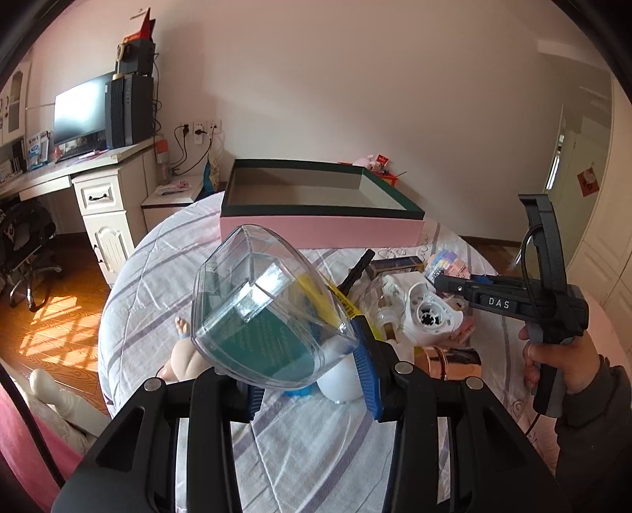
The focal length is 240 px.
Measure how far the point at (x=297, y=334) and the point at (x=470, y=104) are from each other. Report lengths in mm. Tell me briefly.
The point at (x=297, y=334) and the point at (x=470, y=104) are 2157 millimeters apart.

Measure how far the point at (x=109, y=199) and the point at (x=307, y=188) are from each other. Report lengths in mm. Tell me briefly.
The point at (x=109, y=199) and the point at (x=307, y=188) are 929 millimeters apart.

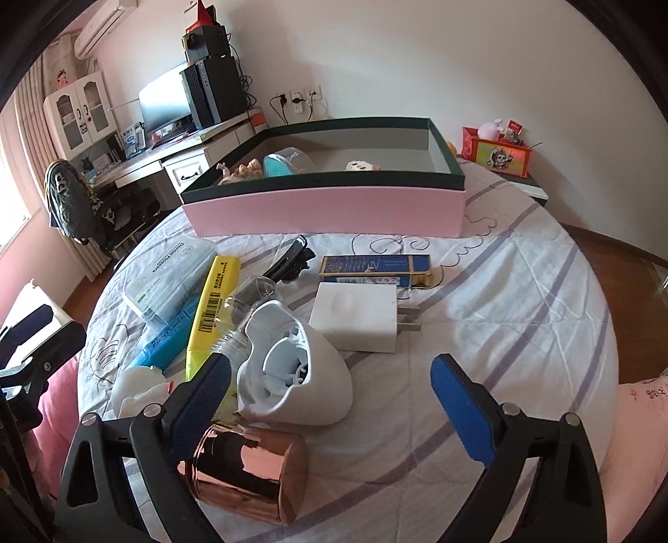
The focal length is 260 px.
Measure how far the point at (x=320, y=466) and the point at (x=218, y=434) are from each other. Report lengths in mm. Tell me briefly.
The point at (x=320, y=466) and the point at (x=218, y=434) are 52 millimeters apart.

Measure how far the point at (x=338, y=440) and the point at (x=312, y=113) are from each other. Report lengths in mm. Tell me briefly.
The point at (x=338, y=440) and the point at (x=312, y=113) are 1452 millimeters apart.

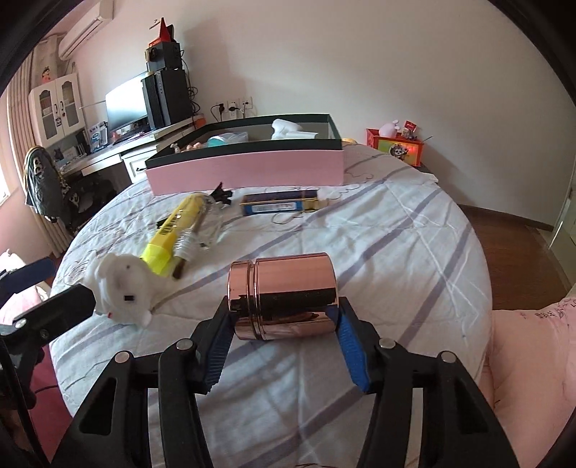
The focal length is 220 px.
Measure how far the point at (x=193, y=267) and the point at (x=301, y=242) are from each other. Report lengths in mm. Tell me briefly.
The point at (x=193, y=267) and the point at (x=301, y=242) are 92 millimeters apart.

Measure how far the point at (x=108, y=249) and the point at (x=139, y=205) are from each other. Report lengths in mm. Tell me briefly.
The point at (x=108, y=249) and the point at (x=139, y=205) are 98 millimeters apart.

